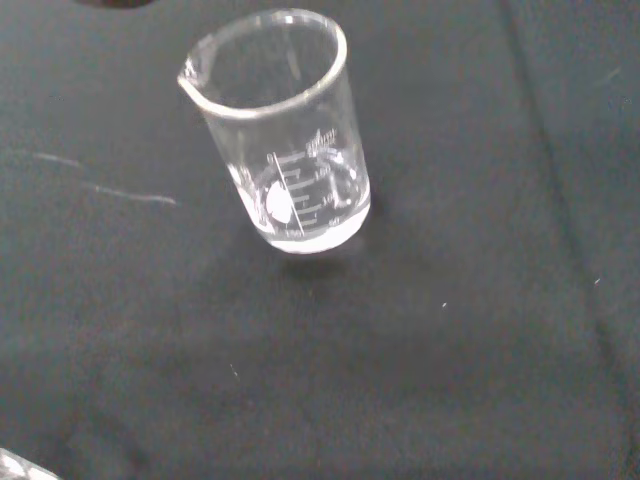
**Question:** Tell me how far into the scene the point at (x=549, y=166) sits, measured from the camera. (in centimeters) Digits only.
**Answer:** 31.4

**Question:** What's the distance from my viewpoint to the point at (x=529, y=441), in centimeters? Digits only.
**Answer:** 23.5

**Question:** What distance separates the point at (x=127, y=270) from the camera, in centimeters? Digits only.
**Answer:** 32.5

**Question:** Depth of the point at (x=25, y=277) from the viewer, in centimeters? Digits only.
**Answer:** 33.6

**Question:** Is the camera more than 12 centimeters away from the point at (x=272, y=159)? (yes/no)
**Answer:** yes

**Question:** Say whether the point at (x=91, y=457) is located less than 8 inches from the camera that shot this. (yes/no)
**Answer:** no

